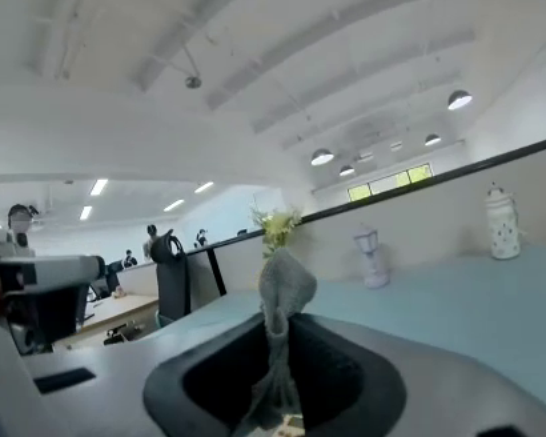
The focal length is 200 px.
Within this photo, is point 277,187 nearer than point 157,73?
No

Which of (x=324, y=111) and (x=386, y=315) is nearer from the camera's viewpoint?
(x=386, y=315)

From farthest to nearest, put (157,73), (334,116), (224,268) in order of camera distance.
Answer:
(334,116) > (157,73) > (224,268)

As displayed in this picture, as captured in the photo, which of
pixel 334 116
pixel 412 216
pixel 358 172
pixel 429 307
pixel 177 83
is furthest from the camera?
pixel 358 172

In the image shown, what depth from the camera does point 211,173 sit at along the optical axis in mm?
3501

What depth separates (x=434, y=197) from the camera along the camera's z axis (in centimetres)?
51.2

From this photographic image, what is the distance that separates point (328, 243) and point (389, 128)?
6150mm

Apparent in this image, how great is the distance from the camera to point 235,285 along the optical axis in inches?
38.69

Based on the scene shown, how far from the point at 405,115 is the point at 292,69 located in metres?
3.70

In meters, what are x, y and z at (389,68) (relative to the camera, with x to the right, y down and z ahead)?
(2.368, -3.078, 3.132)

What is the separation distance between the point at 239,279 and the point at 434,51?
17.140 feet

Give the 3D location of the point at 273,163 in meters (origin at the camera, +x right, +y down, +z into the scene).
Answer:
(0.011, -1.461, 5.177)

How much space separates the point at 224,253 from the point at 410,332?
2.827 feet

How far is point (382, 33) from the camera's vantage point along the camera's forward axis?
244.3 cm

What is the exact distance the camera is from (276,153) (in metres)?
5.35

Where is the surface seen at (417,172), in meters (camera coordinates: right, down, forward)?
(4.406, -1.386, 5.189)

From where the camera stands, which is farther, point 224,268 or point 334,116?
point 334,116

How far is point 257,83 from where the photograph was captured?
328.5 cm

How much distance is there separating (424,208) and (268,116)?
4659mm

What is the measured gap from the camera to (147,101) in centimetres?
260.0

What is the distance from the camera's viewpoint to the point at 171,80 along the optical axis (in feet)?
8.26

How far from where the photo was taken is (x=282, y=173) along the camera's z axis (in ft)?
17.80

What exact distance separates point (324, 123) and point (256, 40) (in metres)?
3.16
